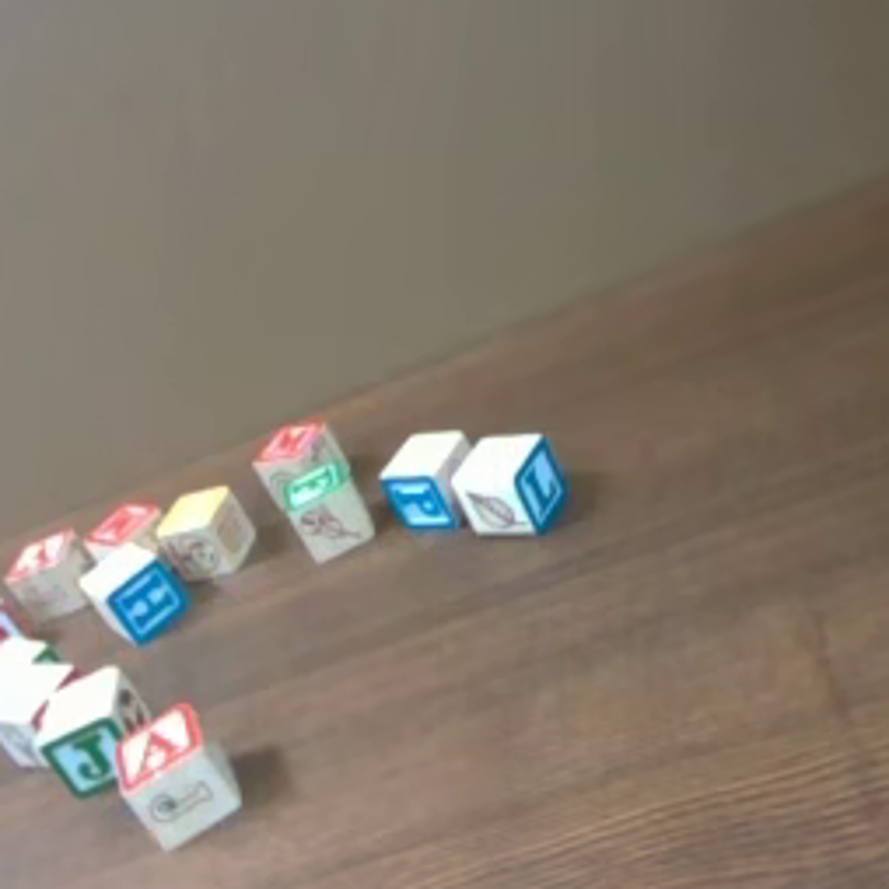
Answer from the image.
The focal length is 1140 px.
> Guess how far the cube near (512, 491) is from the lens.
44.2 centimeters.
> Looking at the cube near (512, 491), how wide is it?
4.3 centimeters.
